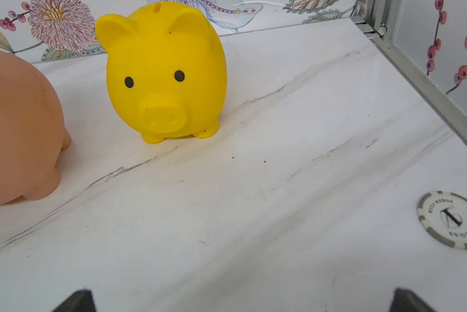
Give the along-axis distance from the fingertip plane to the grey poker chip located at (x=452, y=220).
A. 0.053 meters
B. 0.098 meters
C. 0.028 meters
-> B
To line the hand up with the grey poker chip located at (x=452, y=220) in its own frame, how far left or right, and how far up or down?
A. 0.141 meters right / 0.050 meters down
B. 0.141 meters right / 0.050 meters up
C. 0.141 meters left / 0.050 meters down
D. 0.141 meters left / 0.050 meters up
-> A
